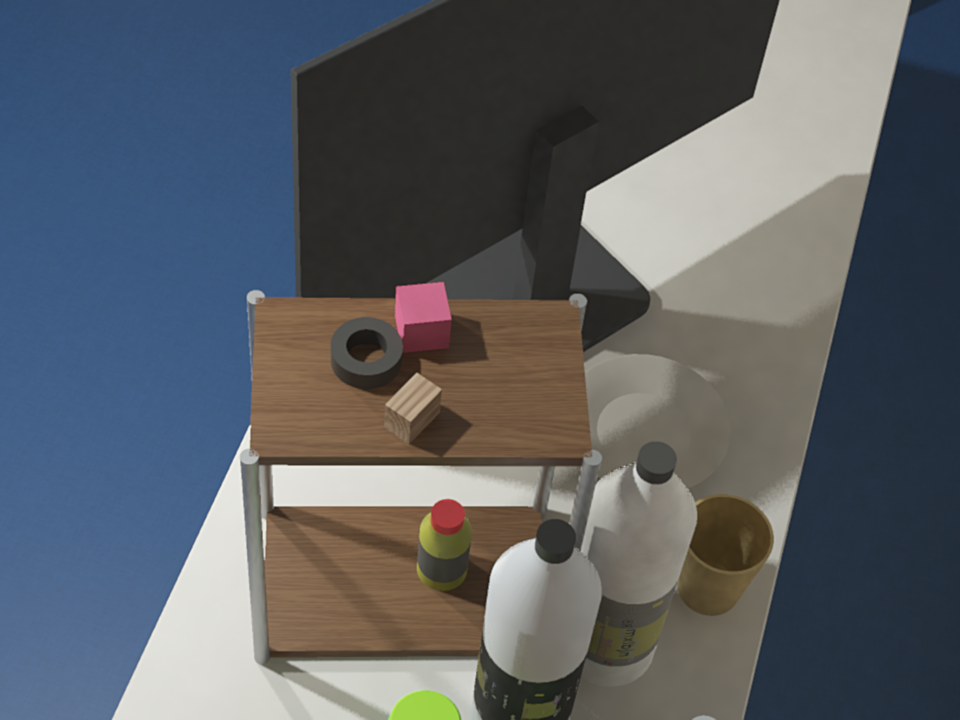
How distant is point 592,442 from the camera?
1.75 meters

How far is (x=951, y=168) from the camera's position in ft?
9.75

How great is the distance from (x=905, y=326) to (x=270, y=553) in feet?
4.68

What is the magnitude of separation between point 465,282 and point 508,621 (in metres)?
0.56

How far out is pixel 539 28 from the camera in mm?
1510

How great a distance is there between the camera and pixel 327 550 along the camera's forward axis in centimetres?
165.1

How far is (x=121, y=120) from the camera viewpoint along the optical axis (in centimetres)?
290.6

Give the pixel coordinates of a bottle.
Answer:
[444,546]

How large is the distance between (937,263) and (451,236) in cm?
141.3

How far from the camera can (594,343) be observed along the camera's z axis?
182.3 cm

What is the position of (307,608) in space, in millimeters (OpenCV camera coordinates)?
(-156, 225, 1614)

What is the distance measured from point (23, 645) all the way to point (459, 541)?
0.98m

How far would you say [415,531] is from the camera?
1.67 m

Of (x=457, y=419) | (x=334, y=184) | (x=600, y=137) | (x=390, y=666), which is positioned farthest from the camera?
(x=600, y=137)

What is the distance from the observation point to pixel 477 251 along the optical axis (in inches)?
67.15

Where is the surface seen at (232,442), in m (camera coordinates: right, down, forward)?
(-0.355, 0.118, 2.553)

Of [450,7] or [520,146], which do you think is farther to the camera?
[520,146]

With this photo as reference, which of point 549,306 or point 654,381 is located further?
point 654,381
